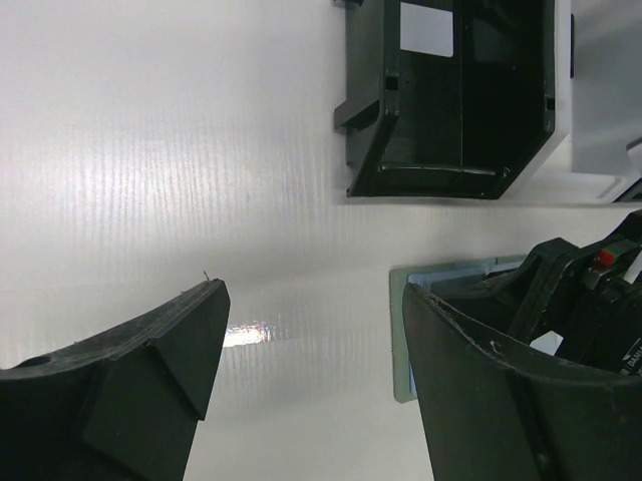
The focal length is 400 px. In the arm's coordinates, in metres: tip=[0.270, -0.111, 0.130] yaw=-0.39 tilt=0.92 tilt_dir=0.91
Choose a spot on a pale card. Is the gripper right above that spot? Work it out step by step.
Pale card: at (422, 28)
Going straight down, the gripper lands at: (255, 263)
Offset right in the image ≈ 0.125 m
Offset up in the image ≈ 0.176 m
Image right, in the arm's axes = (cos(yaw), sin(yaw)) = (cos(-0.39), sin(-0.39)) = (0.925, -0.380)
Image up, in the arm's axes = (-sin(yaw), cos(yaw)) = (0.380, 0.925)
Move = offset right × image right + offset up × image up = 0.125 × (0.925, -0.380) + 0.176 × (0.380, 0.925) = (0.183, 0.115) m
Target = tip + move = (0.270, -0.111) + (0.183, 0.115) = (0.453, 0.004) m
Distance to move = √(0.183² + 0.115²) = 0.216 m
Lined up (within 0.02 m)? 0.216 ≥ 0.02, so no
